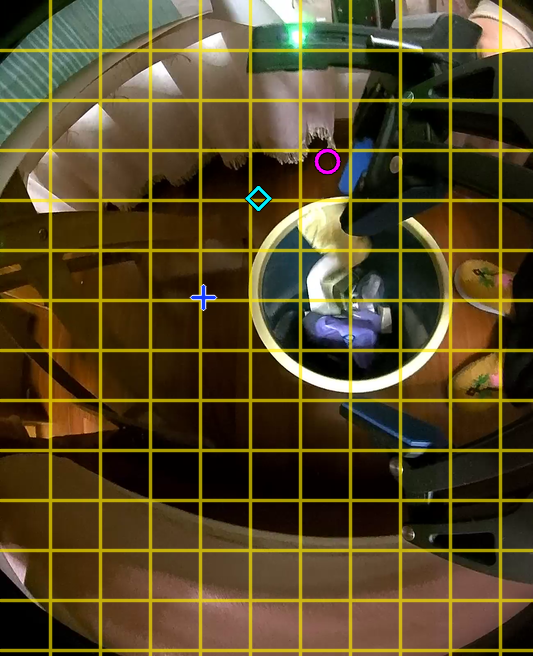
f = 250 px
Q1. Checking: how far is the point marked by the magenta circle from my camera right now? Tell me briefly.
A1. It's about 55.0 cm away.

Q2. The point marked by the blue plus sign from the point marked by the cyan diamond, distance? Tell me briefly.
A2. approx 27.6 cm

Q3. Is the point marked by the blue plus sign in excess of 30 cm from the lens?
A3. Yep.

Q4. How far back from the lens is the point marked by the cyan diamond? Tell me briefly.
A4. Depth: 56.6 cm.

